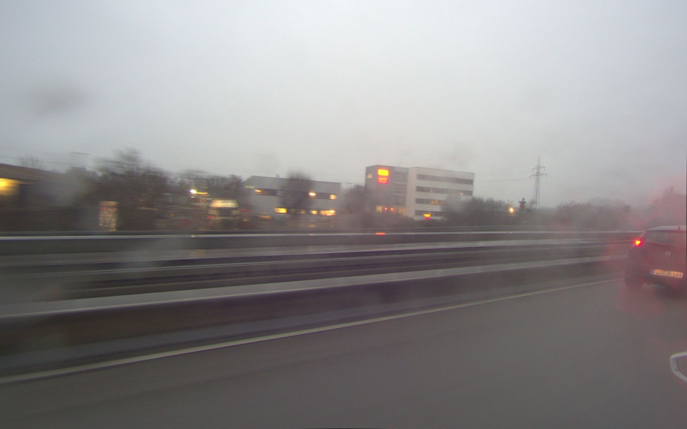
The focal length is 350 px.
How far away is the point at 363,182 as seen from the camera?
53926 mm

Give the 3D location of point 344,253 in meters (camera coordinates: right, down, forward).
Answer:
(-0.04, 0.72, 7.25)

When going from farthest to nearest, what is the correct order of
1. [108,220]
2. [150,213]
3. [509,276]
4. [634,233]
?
1. [150,213]
2. [108,220]
3. [509,276]
4. [634,233]

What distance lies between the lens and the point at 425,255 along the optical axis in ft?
24.0

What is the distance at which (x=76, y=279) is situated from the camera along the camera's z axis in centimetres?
442

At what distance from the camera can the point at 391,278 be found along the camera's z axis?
7609mm

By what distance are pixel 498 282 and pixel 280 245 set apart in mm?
5047

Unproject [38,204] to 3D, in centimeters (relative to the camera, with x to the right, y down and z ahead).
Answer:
(-1372, -54, 1570)

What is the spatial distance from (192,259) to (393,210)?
25065 mm

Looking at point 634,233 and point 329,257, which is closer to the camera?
point 329,257

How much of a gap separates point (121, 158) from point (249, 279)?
33.8 m

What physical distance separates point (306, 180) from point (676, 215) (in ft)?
137

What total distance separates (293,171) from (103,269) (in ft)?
135

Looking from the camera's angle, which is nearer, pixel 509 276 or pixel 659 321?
pixel 659 321

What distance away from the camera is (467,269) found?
26.7 feet

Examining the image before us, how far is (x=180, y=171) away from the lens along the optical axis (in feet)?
65.7

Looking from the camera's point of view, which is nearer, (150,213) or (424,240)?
(424,240)

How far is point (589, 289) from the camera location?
612 cm

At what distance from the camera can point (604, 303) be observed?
6849mm

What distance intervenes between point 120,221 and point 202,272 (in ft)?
49.3

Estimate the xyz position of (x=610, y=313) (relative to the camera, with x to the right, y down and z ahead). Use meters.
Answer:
(4.49, 1.58, 5.98)

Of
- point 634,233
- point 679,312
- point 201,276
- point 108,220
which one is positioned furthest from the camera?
point 108,220

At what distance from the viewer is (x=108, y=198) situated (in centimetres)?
1720
